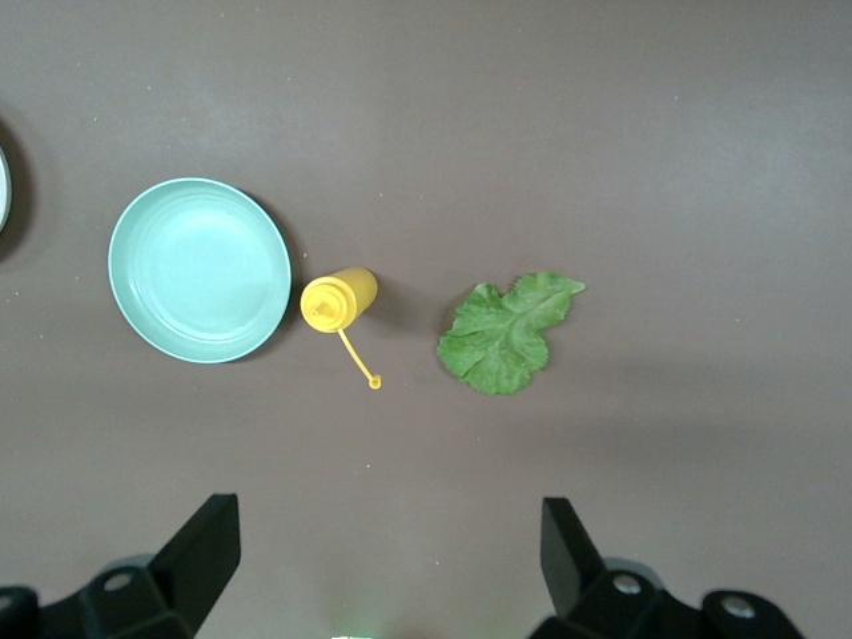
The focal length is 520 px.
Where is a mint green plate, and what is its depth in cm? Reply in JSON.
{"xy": [200, 262], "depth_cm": 56.5}
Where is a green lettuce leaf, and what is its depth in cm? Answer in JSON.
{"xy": [493, 349], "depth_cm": 56.6}
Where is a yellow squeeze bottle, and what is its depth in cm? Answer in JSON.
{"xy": [336, 298], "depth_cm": 41.8}
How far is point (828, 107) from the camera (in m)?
0.52
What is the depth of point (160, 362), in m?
0.60
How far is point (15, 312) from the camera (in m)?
0.59
